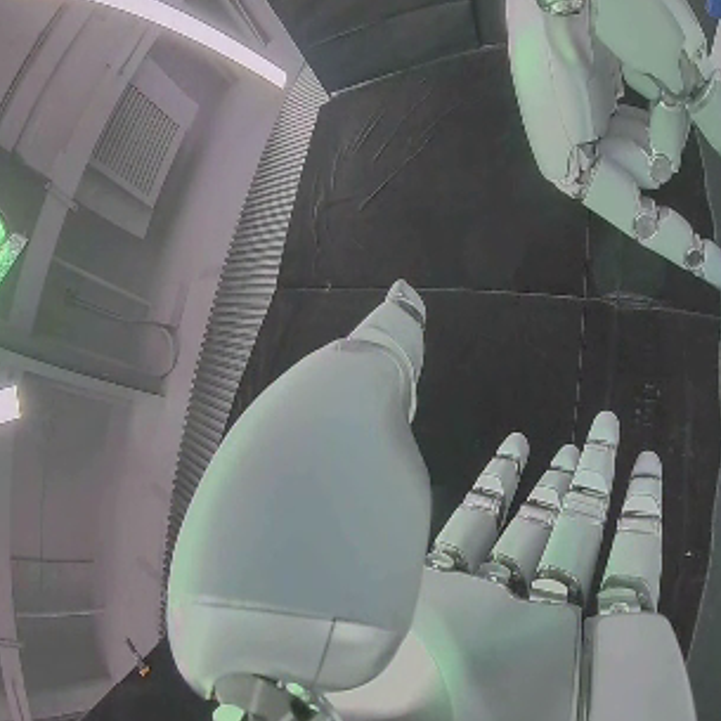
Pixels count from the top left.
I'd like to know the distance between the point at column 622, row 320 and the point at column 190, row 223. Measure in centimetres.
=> 211.5
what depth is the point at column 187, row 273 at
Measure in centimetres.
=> 166.3
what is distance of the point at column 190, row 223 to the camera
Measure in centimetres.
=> 178.8
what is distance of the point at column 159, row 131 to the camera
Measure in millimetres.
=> 1720
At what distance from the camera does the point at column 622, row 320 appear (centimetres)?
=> 50.3
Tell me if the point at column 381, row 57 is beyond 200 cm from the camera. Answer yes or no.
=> No
